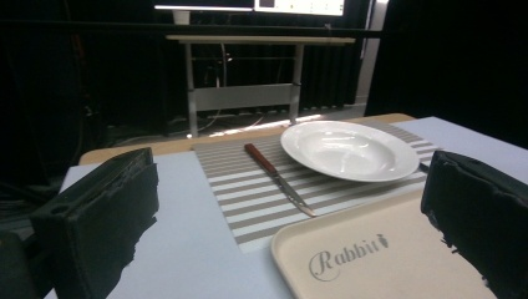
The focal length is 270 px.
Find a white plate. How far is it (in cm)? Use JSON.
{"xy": [349, 151], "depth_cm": 47.8}
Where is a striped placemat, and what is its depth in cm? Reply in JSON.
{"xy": [259, 211], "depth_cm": 33.2}
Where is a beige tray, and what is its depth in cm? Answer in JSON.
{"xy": [367, 252], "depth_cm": 27.7}
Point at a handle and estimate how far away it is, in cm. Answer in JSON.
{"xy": [253, 152], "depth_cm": 45.3}
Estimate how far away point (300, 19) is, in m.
2.129
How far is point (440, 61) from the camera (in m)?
1.153
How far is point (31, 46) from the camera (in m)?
1.086
